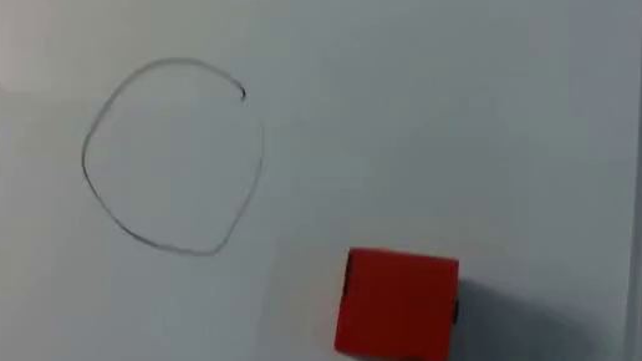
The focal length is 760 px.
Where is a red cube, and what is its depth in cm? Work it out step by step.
Pixel: (398, 294)
Edges: (340, 299), (454, 315)
Size in pixels = sqrt((454 - 340)^2 + (315 - 299)^2) = 115 px
Actual size ≈ 4.8 cm
Depth = focal length * actual size / size in pixels = 760 * 4.8 / 115 = 31.7 cm
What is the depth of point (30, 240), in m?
0.428
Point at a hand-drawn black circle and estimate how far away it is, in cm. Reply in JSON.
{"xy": [163, 62], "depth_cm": 43.1}
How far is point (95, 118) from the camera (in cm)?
43.3
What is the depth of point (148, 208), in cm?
41.5
